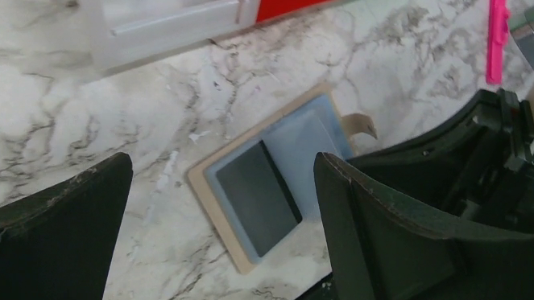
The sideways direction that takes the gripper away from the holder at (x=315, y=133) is left.
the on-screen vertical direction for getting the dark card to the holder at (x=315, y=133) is up
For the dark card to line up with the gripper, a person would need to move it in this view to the left.
